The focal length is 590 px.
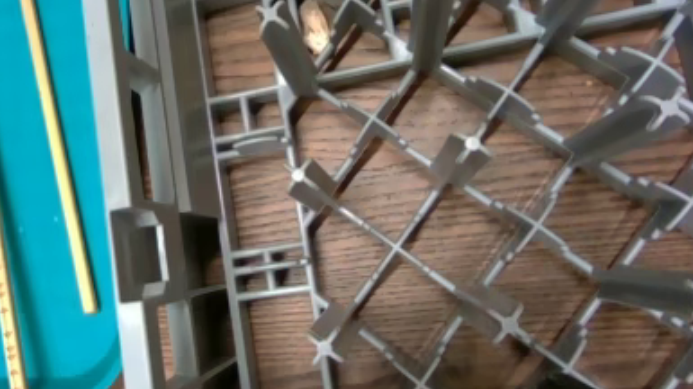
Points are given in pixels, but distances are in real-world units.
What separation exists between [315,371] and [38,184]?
0.169 meters

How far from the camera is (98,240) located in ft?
0.909

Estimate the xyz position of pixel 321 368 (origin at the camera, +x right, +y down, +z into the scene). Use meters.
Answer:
(-0.012, 0.076, 0.258)

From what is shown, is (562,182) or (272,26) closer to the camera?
(272,26)

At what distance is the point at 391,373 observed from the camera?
0.868ft

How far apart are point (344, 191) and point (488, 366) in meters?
0.097

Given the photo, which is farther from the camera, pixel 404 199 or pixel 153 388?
pixel 404 199

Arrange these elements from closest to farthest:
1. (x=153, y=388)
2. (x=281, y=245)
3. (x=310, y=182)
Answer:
(x=153, y=388), (x=310, y=182), (x=281, y=245)

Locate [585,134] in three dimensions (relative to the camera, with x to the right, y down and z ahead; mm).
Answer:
(88, -23, 235)

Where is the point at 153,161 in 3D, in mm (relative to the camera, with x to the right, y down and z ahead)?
(-74, -13, 217)

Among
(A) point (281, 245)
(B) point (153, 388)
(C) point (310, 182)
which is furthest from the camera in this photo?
(A) point (281, 245)

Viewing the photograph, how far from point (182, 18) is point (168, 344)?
14.6 cm

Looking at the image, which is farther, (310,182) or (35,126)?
(35,126)

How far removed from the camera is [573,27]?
24.4cm

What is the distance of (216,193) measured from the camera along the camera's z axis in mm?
265

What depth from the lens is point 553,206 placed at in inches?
10.25

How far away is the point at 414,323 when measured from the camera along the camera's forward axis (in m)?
0.266

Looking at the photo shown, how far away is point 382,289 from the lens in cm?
26.9

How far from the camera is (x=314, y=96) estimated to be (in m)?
0.273

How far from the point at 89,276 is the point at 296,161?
11.6 cm

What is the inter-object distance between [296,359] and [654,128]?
6.58 inches

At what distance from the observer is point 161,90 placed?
0.221m

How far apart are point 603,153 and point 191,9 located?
0.614ft
